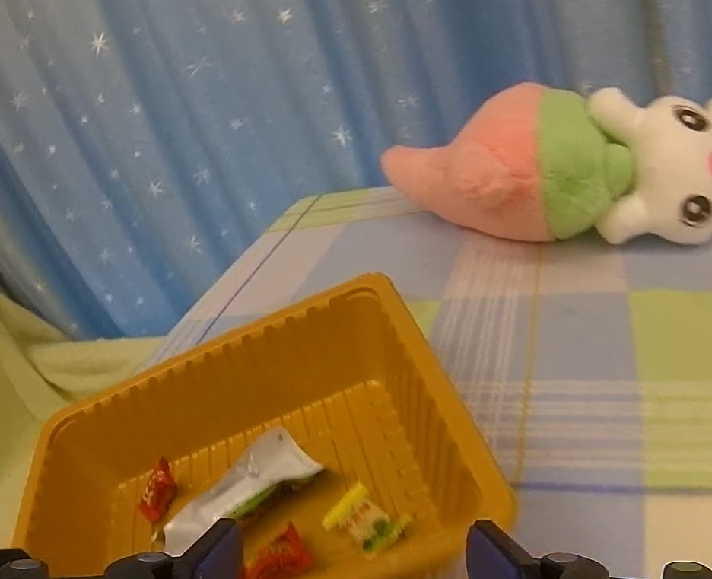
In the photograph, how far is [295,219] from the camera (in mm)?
710

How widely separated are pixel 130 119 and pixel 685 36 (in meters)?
0.763

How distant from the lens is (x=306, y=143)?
2.527 feet

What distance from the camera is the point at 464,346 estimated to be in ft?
1.306

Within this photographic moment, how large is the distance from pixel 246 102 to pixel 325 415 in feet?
1.778

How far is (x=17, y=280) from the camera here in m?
1.142

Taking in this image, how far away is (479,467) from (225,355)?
20.4 cm

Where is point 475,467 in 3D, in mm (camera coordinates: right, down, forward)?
(50, 74, 227)

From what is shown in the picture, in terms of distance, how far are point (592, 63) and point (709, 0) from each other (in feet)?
0.574

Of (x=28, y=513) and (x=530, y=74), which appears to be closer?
(x=28, y=513)

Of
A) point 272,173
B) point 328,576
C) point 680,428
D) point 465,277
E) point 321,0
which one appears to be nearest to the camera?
point 328,576

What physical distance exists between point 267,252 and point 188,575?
1.860ft

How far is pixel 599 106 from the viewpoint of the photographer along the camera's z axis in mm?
414

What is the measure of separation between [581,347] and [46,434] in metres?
0.380

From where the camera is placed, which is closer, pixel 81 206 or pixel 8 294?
pixel 81 206

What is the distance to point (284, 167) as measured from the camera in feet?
2.666

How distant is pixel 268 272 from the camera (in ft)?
1.971

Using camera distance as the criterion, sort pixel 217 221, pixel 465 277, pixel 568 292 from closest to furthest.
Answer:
pixel 568 292 < pixel 465 277 < pixel 217 221

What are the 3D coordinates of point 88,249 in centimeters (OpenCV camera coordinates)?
(-53.8, -9.9, 106.7)

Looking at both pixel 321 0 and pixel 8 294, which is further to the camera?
pixel 8 294

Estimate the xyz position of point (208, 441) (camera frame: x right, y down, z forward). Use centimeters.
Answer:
(-10.6, 10.6, 38.5)

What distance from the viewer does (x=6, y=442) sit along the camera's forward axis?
106.9cm

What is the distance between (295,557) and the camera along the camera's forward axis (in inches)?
10.62
